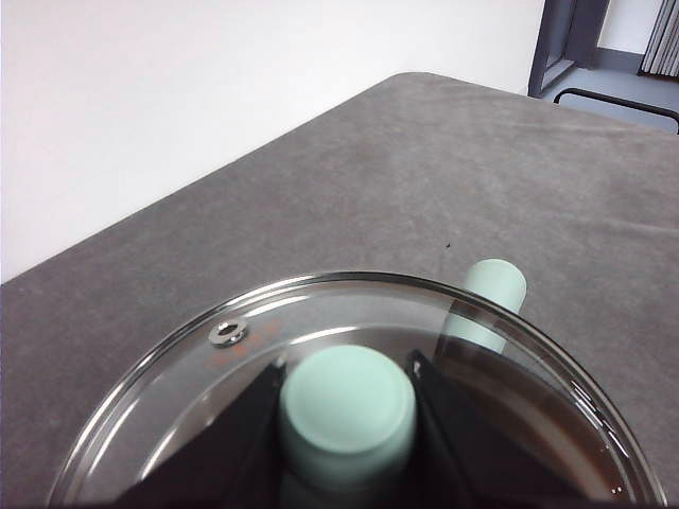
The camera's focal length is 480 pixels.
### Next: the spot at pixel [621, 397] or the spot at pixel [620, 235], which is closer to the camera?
The spot at pixel [621, 397].

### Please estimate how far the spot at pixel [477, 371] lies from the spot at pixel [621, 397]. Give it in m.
Approx. 0.220 meters.

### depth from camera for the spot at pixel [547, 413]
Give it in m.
Approx. 0.159 meters.

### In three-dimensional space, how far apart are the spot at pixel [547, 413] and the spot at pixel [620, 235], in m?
Approx. 0.368 meters.

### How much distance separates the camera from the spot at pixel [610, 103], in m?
Approx. 1.424 meters.

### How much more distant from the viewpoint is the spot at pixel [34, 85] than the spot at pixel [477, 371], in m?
Approx. 0.216 meters.

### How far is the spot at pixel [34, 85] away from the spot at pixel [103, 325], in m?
Approx. 0.202 meters.

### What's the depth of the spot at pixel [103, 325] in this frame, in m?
Approx. 0.390 meters.

